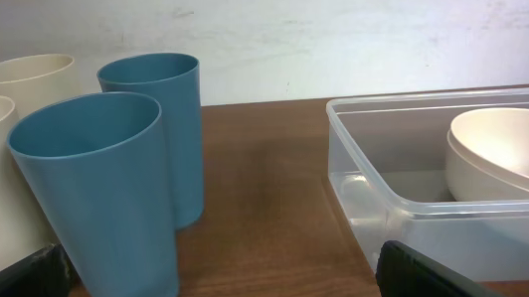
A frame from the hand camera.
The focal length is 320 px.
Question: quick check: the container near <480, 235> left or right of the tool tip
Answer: right

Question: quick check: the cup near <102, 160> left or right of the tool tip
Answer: left

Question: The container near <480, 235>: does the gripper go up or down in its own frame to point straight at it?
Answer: down

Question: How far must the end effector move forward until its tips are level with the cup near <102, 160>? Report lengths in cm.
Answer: 7.9 cm

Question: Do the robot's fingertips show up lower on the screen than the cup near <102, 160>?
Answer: yes

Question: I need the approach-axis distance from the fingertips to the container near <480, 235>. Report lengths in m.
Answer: 0.108 m

